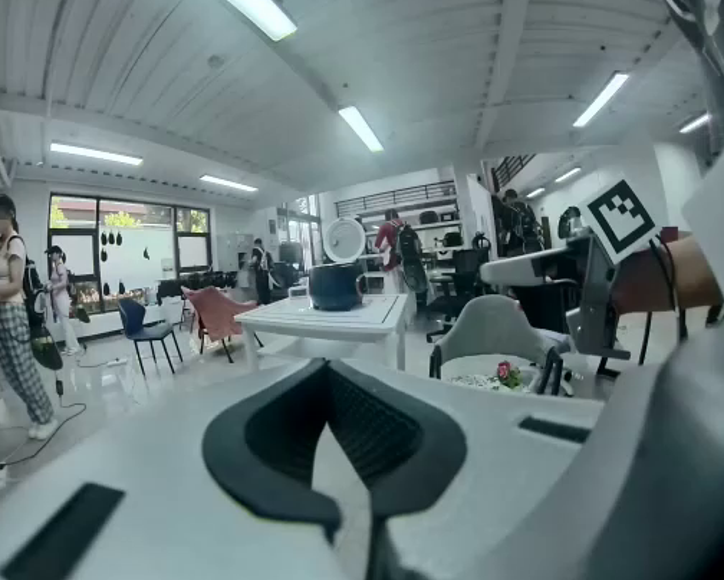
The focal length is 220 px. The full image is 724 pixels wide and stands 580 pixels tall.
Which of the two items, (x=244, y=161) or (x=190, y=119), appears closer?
(x=190, y=119)

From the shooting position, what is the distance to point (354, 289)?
1.04 m

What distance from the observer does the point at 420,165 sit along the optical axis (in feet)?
12.71

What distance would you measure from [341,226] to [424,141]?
321.9 centimetres

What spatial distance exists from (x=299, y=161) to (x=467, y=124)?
2.97 metres

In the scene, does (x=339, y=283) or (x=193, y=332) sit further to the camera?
(x=193, y=332)

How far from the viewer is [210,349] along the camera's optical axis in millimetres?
2416

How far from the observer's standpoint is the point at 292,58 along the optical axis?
3.749 ft

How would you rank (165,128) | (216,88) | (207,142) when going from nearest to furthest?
(216,88) < (165,128) < (207,142)

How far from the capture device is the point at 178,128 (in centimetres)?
162.9

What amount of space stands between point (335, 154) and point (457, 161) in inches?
92.94

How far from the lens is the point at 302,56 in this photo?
121.2 centimetres

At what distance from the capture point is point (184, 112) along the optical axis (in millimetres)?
1417

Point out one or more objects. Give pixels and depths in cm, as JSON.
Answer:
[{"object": "cooker", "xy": [336, 284], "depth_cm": 101.0}, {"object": "chair", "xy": [489, 322], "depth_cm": 102.2}, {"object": "worktop", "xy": [342, 319], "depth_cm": 92.4}]

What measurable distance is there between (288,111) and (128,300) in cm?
287.6

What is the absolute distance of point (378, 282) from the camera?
4916mm

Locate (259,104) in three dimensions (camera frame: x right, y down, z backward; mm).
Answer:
(-1096, -2085, -1706)

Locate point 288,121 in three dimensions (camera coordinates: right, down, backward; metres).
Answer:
(-0.899, -2.180, -2.168)
